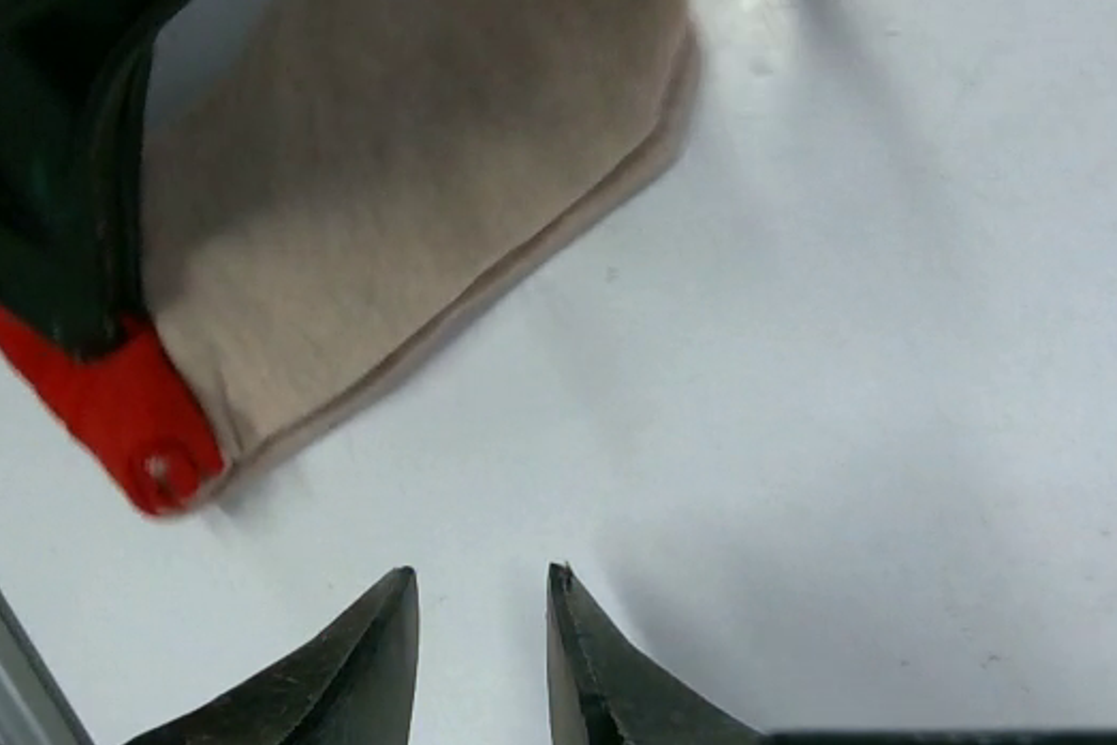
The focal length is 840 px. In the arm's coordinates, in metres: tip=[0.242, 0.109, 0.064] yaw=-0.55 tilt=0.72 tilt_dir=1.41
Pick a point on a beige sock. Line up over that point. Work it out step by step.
Beige sock: at (408, 137)
Where the gripper would land: (562, 512)
Error right in the picture ≈ -0.036 m
Error up in the picture ≈ 0.085 m
Picture right, in the arm's axes = (cos(yaw), sin(yaw)) = (cos(-0.55), sin(-0.55)) = (0.853, -0.523)
Picture up, in the arm's axes = (-sin(yaw), cos(yaw)) = (0.523, 0.853)
Move = error right × picture right + error up × picture up = -0.036 × (0.853, -0.523) + 0.085 × (0.523, 0.853) = (0.014, 0.091) m
Goal = tip + move = (0.242, 0.109) + (0.014, 0.091) = (0.256, 0.200) m
Length of the move = √(0.014² + 0.091²) = 0.092 m
Lined up before moving (within 0.02 m)? 0.092 ≥ 0.02, so no
